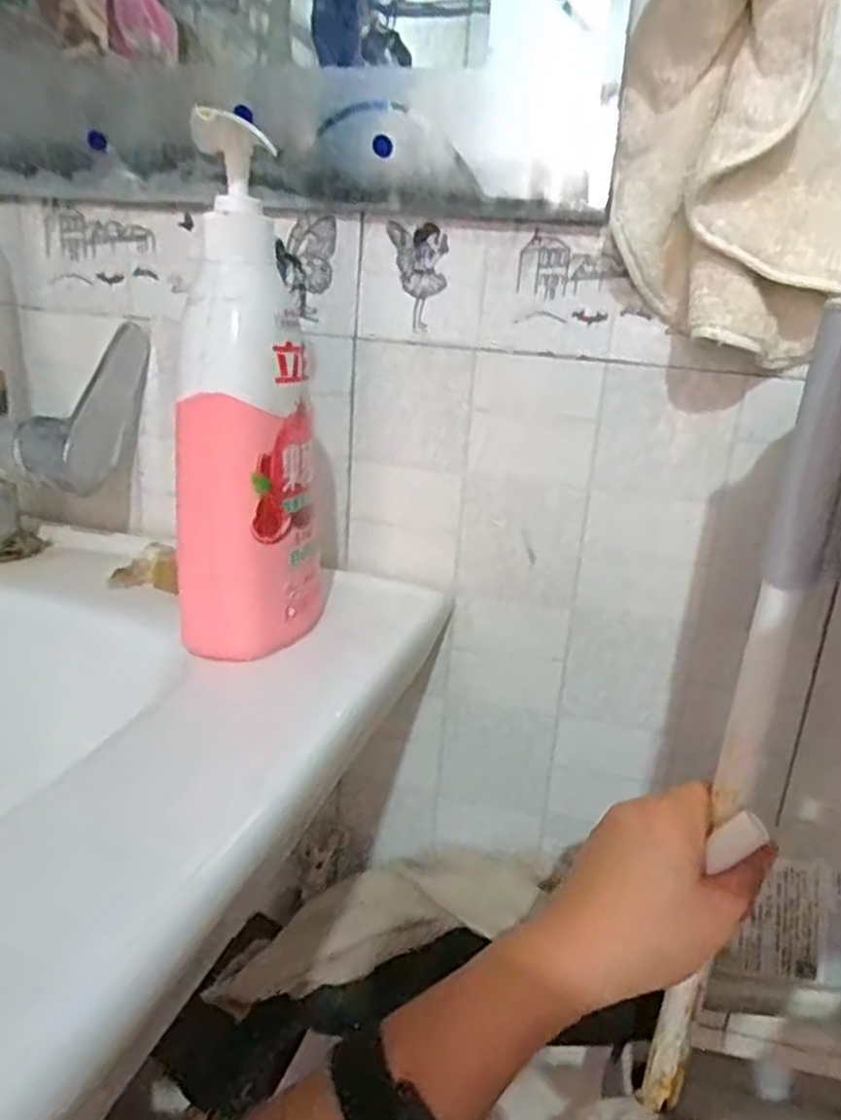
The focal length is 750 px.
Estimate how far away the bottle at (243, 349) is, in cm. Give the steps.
Opposite edges: (222, 108), (257, 659)
True span ~ 24.9 cm
Apparent span = sqrt((257 - 222)**2 + (659 - 108)**2) = 552 px
Distance = focal length * true span / apparent span = 750 * 24.9 / 552 = 33.8 cm
